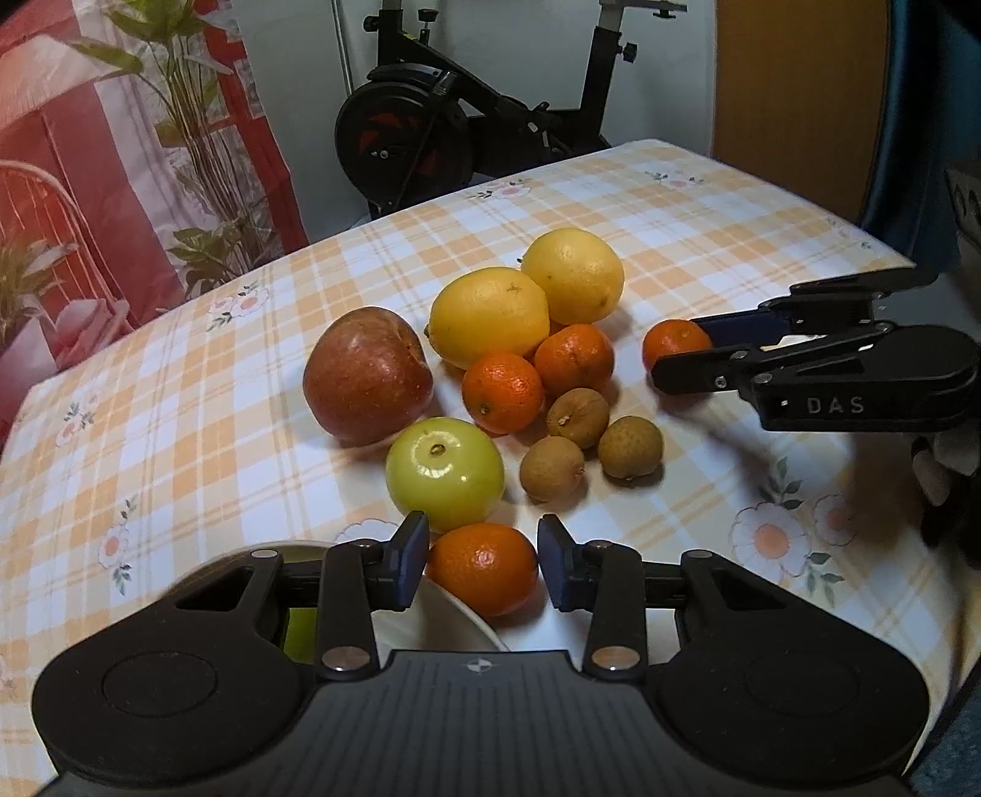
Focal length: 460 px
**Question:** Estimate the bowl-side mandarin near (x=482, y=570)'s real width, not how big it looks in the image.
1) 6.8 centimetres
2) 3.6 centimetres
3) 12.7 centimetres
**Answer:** 2

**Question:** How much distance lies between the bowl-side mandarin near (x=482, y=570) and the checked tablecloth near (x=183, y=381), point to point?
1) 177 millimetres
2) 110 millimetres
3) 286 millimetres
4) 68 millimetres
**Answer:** 3

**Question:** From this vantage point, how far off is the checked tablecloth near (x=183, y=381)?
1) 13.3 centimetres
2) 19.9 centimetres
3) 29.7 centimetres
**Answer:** 3

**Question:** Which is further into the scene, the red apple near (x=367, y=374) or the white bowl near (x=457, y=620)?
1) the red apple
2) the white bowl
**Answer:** 1

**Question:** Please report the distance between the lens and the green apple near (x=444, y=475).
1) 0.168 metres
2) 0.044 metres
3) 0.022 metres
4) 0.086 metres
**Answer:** 1

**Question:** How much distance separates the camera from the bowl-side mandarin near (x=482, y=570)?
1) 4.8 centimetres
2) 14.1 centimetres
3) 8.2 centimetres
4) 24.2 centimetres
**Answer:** 2

